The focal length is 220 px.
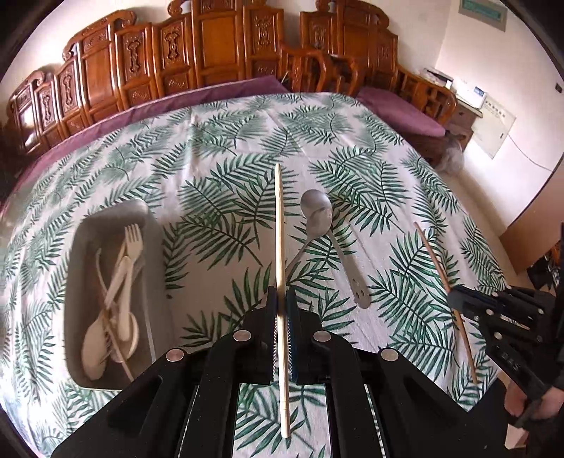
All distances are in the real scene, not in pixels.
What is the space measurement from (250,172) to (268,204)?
0.246 feet

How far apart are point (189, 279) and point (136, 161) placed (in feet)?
0.979

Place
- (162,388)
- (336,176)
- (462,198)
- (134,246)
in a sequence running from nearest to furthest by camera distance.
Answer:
(162,388), (134,246), (336,176), (462,198)

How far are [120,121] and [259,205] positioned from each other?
98.4 cm

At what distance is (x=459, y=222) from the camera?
0.996 ft

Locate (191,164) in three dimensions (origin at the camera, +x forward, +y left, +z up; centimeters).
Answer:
(33.2, 15.3, 12.9)

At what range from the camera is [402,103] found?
912 mm

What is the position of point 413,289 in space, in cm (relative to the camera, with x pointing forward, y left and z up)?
(23.2, -16.6, -6.2)

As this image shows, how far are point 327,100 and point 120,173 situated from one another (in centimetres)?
56.6

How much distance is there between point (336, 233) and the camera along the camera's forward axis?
0.271 metres

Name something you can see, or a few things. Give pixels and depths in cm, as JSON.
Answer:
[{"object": "pale chopstick", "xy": [280, 226], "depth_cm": 15.3}, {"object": "grey tray", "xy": [105, 226], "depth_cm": 22.0}]

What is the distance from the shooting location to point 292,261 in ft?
0.806

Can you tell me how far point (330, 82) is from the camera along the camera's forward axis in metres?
0.586

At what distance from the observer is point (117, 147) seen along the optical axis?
0.377m

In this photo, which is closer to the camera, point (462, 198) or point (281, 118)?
point (281, 118)

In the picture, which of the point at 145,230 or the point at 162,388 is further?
the point at 145,230

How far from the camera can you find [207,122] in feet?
1.378

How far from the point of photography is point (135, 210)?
223 millimetres
